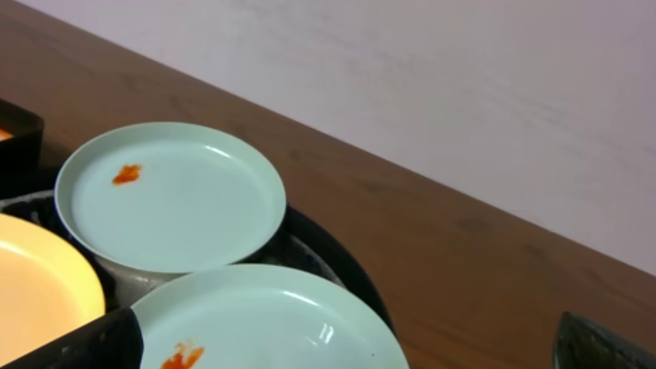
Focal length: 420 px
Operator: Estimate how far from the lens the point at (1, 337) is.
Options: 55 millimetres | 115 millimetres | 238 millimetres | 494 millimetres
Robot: 238 millimetres
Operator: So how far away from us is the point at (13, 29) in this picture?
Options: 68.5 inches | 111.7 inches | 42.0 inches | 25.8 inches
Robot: 25.8 inches
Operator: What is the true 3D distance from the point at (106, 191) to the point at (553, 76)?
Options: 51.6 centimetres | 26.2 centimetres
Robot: 51.6 centimetres
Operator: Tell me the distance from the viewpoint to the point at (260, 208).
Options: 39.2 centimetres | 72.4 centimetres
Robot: 39.2 centimetres
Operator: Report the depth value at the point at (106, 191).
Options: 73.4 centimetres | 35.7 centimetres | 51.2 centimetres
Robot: 35.7 centimetres
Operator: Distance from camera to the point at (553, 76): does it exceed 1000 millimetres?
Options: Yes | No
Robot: No
